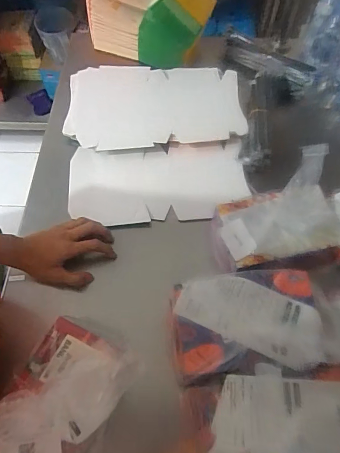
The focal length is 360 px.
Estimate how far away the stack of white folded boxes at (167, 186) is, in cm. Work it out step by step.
Opposite edges: (68, 187), (246, 182)
Physical size ≈ 32.6 cm
Size in the image = √((246 − 68)² + (187 − 182)²) = 178 px
Depth = focal length × physical size / size in the image = 360 × 32.6 / 178 = 65.9 cm
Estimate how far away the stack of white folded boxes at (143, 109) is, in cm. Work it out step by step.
Opposite edges: (64, 121), (246, 119)
Physical size ≈ 36.8 cm
Size in the image = √((246 − 64)² + (121 − 119)²) = 182 px
Depth = focal length × physical size / size in the image = 360 × 36.8 / 182 = 72.8 cm
